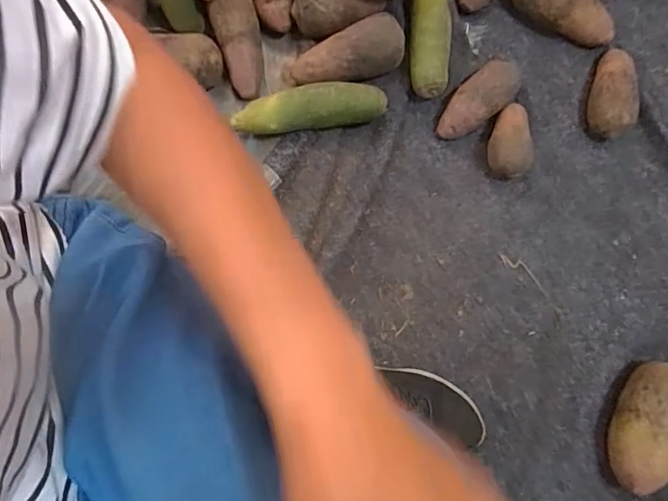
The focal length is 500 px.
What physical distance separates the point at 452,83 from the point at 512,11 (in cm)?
15.3

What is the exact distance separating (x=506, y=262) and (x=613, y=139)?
25.8cm

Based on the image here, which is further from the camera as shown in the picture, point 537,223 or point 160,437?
point 537,223

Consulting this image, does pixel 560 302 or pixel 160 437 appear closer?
pixel 160 437

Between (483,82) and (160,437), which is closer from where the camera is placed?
(160,437)

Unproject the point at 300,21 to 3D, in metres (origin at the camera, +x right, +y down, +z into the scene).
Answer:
(-0.048, -0.330, 0.717)

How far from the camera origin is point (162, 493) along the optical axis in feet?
0.805

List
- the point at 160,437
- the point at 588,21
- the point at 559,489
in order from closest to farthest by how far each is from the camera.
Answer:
the point at 160,437 < the point at 559,489 < the point at 588,21

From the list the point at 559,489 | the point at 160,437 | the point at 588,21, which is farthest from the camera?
the point at 588,21

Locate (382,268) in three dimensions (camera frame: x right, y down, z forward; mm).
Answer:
(68, 25, 700)

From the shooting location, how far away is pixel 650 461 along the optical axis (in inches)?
23.95

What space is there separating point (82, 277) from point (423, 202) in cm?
49.6

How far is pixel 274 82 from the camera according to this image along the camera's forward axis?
75.4cm

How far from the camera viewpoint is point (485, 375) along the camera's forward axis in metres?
0.676

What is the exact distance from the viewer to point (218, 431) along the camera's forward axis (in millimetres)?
252

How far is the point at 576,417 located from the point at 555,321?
0.419 ft

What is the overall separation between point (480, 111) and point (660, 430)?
18.27 inches

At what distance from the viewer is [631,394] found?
0.631 meters

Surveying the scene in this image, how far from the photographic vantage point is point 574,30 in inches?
28.86

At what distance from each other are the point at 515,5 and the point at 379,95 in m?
0.266

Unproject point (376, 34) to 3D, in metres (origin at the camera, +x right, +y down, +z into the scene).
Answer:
(0.059, -0.299, 0.689)

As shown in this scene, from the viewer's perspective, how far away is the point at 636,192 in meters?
0.731

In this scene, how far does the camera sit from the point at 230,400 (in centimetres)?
26.5
